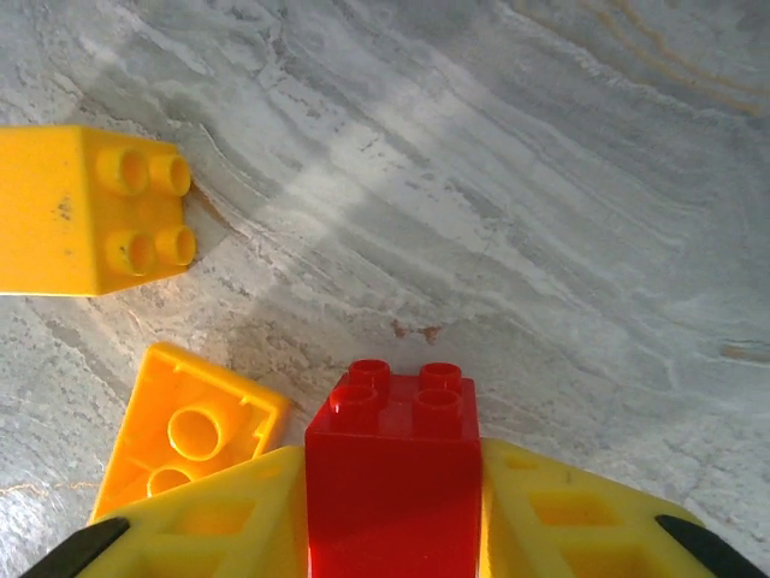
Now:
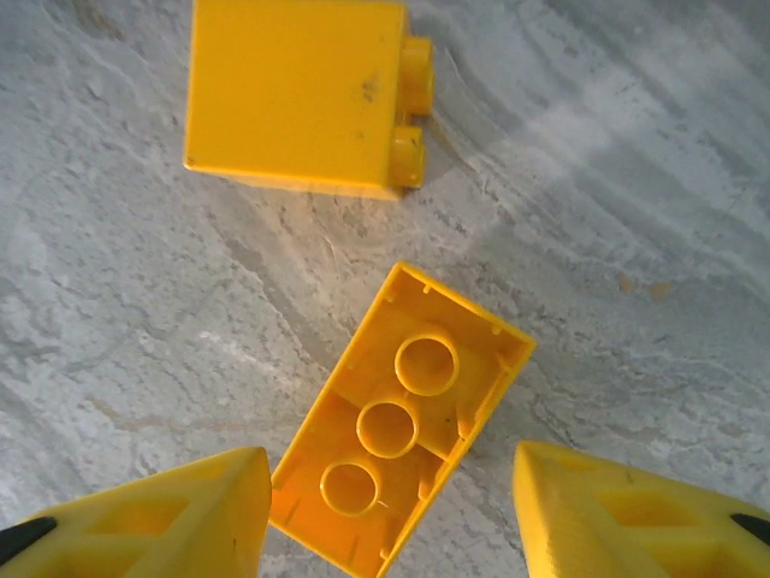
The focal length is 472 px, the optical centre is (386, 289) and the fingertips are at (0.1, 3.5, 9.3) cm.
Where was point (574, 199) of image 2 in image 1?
[340, 255]
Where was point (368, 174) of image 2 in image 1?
[83, 286]
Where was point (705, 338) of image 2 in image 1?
[481, 374]
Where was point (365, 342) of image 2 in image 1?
[138, 417]
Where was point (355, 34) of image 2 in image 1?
[41, 160]
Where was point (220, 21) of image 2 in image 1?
out of view
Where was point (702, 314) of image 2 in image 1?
[475, 352]
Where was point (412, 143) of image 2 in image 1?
[120, 251]
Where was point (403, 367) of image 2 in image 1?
[176, 437]
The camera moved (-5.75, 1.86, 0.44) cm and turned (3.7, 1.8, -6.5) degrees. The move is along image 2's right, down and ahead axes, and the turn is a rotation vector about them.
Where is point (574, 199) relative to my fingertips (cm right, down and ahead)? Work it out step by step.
In image 1: (340, 255)
Lens distortion: small
Without the rotation = (340, 255) rotated by (-3.7, -1.8, 6.5) degrees = (328, 280)
Parallax in x = 328 - 574 = -246 px
Pixels from centre = 328 - 386 = -58 px
Depth = (focal length * move right - pixels from centre * move ahead) / parallax = (472 * (-5.75) - (-58) * 0.44) / (-246) = (-2714 - (-25.52)) / (-246) = -2688.48 / (-246) = 10.9 cm
Right of the camera = (x - centre x) * depth / focal length = (574 - 386) * 10.9 / 472 = 4.3 cm
Down from the camera = (y - centre y) * depth / focal length = (199 - 289) * 10.9 / 472 = -2.1 cm
Offset = (right, down, depth) - fingertips = (4.3, -2.1, 10.9) - (0.1, 3.5, 9.3) = (4.2, -5.6, 1.6) cm
Between the fingers? no
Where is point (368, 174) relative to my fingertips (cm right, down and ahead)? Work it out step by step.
In image 1: (83, 286)
Lens distortion: small
Without the rotation = (83, 286) rotated by (-3.7, -1.8, 6.5) degrees = (62, 281)
Parallax in x = 62 - 368 = -306 px
Pixels from centre = 62 - 386 = -324 px
Depth = (focal length * move right - pixels from centre * move ahead) / parallax = (472 * (-5.75) - (-324) * 0.44) / (-306) = (-2714 - (-142.56)) / (-306) = -2571.44 / (-306) = 8.4 cm
Right of the camera = (x - centre x) * depth / focal length = (368 - 386) * 8.4 / 472 = -0.3 cm
Down from the camera = (y - centre y) * depth / focal length = (174 - 289) * 8.4 / 472 = -2.0 cm
Offset = (right, down, depth) - fingertips = (-0.3, -2.0, 8.4) - (0.1, 3.5, 9.3) = (-0.4, -5.5, -0.9) cm
Between the fingers? no
